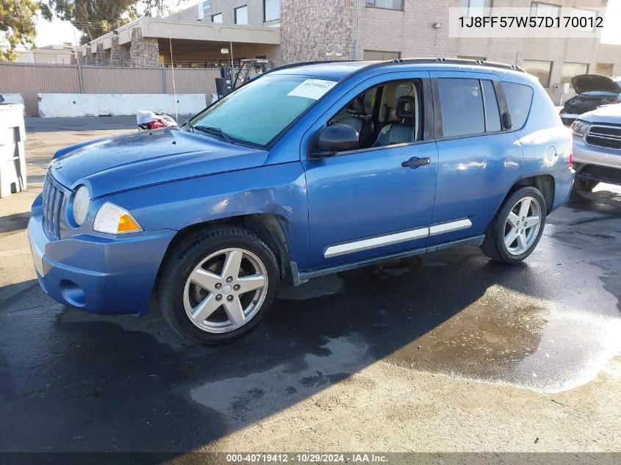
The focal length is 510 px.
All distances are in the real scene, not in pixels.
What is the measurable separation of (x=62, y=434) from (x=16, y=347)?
1053 mm

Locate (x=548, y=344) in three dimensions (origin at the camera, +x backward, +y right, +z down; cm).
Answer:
(-363, 171, 80)

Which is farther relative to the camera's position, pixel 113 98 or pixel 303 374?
pixel 113 98

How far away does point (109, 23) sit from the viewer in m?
43.6

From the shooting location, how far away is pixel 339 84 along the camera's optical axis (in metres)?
3.74

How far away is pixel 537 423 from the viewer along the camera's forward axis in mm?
2785

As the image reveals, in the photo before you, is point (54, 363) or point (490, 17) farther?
point (490, 17)

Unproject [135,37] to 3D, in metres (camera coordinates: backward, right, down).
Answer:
(-25.28, -8.74, -9.77)

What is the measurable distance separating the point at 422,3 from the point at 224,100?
909 inches

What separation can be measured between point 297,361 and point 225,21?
114 ft

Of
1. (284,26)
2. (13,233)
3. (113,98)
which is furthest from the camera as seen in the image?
(284,26)

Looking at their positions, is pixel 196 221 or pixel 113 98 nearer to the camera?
pixel 196 221

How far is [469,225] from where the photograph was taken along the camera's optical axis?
14.8 feet

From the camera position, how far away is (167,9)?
184ft

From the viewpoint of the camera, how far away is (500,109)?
15.0 feet

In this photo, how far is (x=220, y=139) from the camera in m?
3.79

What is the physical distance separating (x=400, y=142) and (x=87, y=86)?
23.0m

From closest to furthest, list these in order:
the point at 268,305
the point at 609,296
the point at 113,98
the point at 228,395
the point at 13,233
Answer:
the point at 228,395, the point at 268,305, the point at 609,296, the point at 13,233, the point at 113,98

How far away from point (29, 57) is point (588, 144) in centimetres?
5138

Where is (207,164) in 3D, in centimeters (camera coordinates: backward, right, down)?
(-324, -66, -43)

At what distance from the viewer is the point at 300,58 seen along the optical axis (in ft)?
85.7

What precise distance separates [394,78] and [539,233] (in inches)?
94.1

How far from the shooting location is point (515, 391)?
3078mm
